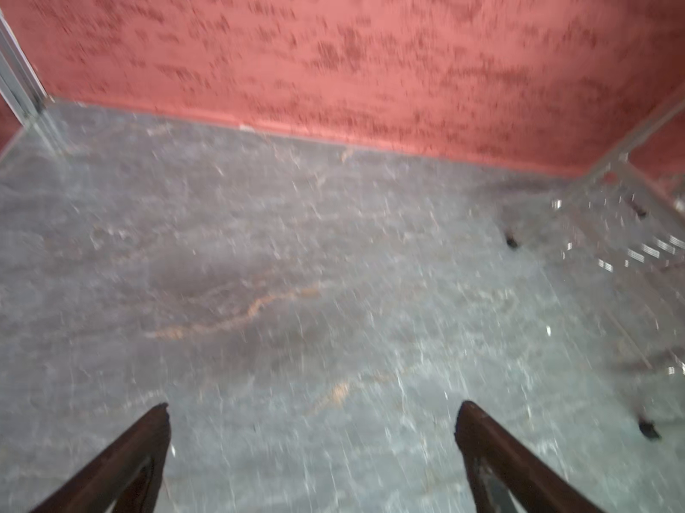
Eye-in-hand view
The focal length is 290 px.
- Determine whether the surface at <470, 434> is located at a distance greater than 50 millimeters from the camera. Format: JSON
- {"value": true}
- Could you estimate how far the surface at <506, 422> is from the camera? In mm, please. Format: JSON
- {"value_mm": 301}
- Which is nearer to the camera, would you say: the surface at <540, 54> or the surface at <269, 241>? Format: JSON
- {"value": "surface at <269, 241>"}
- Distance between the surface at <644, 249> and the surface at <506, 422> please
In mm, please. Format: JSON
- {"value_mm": 417}
